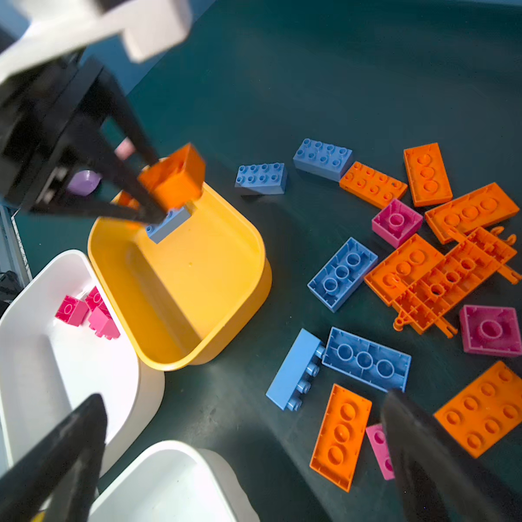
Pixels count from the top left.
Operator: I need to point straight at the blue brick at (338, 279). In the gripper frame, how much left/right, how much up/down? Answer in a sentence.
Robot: Shift 10.1 cm right and 7.2 cm down.
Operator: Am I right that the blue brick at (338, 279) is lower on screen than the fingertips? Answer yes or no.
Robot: No.
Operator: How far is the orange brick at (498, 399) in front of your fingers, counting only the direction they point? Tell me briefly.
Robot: 7.8 cm in the pointing direction.
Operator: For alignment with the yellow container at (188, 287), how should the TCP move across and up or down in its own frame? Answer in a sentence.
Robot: Move 5.9 cm left and 12.8 cm down.
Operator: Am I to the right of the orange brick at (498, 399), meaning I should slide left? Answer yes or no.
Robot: no
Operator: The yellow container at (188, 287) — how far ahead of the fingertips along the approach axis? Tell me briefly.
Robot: Looks like 24.5 cm.
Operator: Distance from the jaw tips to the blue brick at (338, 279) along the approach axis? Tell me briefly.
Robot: Approx. 17.5 cm.
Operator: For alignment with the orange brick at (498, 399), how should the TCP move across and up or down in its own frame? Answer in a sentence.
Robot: It's 19.2 cm right and 10.6 cm down.
